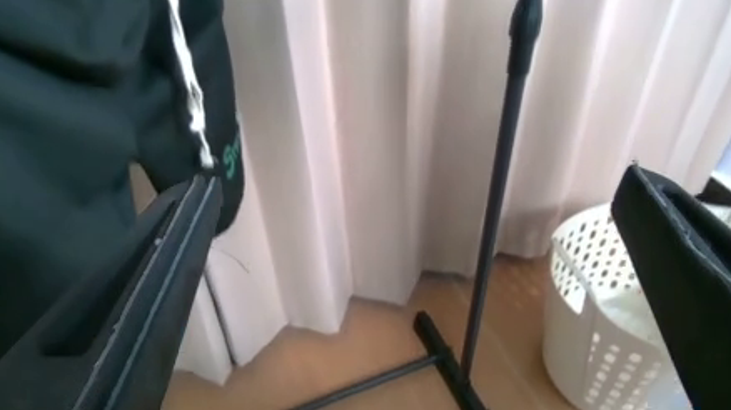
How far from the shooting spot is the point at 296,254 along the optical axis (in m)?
1.038

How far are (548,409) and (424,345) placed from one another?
0.287 m

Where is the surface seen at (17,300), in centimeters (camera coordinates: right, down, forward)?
(-24.1, 6.6, 37.8)

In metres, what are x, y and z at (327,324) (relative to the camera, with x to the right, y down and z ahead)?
(-0.082, 0.254, 1.167)

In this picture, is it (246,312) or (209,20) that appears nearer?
(209,20)

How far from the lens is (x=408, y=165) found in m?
0.990

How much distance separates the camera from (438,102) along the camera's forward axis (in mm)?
1034

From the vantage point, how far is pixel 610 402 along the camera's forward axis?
1.004m

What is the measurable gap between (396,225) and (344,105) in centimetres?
28.7

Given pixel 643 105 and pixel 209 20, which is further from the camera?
pixel 643 105

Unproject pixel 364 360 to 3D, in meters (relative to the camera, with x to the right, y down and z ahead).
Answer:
(-0.003, 0.341, 1.190)

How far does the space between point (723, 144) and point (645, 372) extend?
2.824 feet

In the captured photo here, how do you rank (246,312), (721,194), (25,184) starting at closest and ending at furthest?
(25,184), (246,312), (721,194)

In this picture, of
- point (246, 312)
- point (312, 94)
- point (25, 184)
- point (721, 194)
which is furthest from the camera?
point (721, 194)

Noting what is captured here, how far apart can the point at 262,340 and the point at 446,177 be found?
51.9 cm

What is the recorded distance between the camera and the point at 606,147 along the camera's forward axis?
1.243 meters

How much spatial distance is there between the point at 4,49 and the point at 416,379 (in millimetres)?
1009

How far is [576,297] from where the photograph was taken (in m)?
0.966

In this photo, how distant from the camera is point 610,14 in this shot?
0.976 meters

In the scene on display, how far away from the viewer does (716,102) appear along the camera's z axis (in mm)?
1302

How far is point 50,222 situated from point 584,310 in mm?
794

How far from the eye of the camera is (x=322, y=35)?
82.1 cm

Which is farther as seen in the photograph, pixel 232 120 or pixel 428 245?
pixel 428 245
